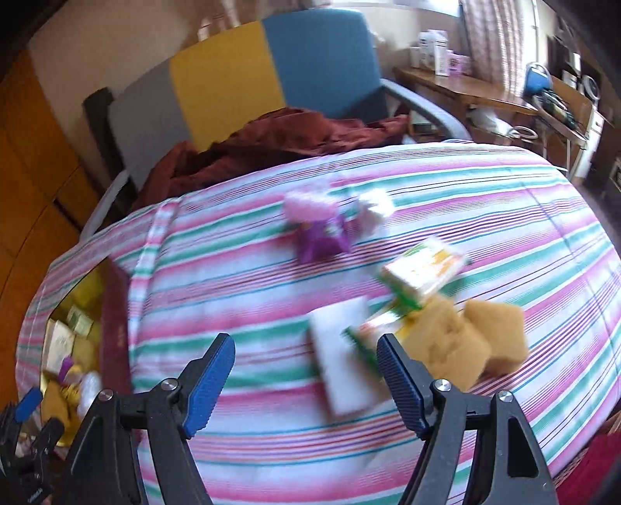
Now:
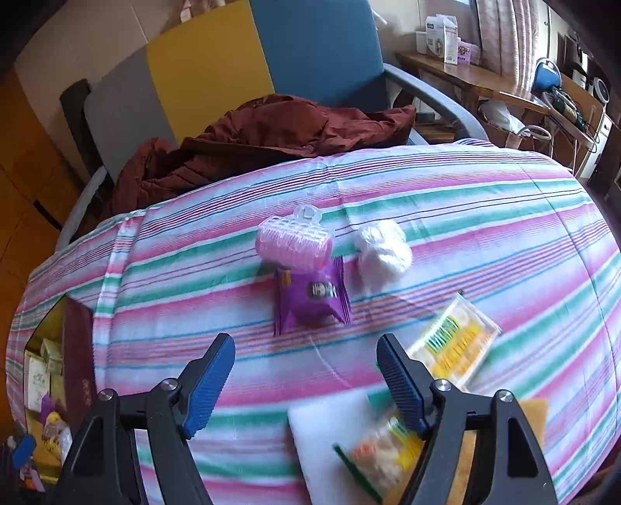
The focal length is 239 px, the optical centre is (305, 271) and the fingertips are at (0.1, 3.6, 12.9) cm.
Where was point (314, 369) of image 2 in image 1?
[327, 289]
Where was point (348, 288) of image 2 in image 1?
[350, 236]
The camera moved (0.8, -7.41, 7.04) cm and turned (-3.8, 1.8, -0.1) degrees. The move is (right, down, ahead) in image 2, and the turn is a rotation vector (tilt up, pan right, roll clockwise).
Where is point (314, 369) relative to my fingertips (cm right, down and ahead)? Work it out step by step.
Match in image 1: (327, 289)
Lens distortion: small
Without the rotation = (327, 289) rotated by (3.8, -1.8, 0.1) degrees = (319, 273)
Shift in y = 273 - 369 = -96 px
Pixels from centre = 273 - 271 = 2 px
Depth = (focal length * move down - pixels from centre * move ahead) / shift = (239 * (-7.41) - 2 * 7.04) / (-96) = (-1770.99 - 14.08) / (-96) = -1785.07 / (-96) = 18.6 cm
Right of the camera ≈ 0.8 cm
Down from the camera ≈ 8.0 cm
Offset = (right, down, depth) - fingertips = (0.8, 8.0, 18.6) - (0.1, 3.6, 12.9) = (0.7, 4.4, 5.7) cm
If I closed now, would that point be between the fingertips? no
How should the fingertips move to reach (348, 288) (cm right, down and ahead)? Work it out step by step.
Match in image 1: (350, 236)
Lens distortion: small
Without the rotation = (350, 236) rotated by (3.8, -1.8, 0.1) degrees = (343, 220)
Shift in y = 220 - 288 = -68 px
Pixels from centre = 220 - 271 = -51 px
Depth = (focal length * move down - pixels from centre * move ahead) / shift = (239 * (-7.41) - (-51) * 7.04) / (-68) = (-1770.99 - (-359.04)) / (-68) = -1411.95 / (-68) = 20.8 cm
Right of the camera = (x - centre x) * depth / focal length = (348 - 305) * 20.8 / 239 = 3.7 cm
Down from the camera = (y - centre y) * depth / focal length = (288 - 271) * 20.8 / 239 = 1.5 cm
Offset = (right, down, depth) - fingertips = (3.7, 1.5, 20.8) - (0.1, 3.6, 12.9) = (3.6, -2.1, 7.9) cm
If I closed now, would that point be between the fingertips? no
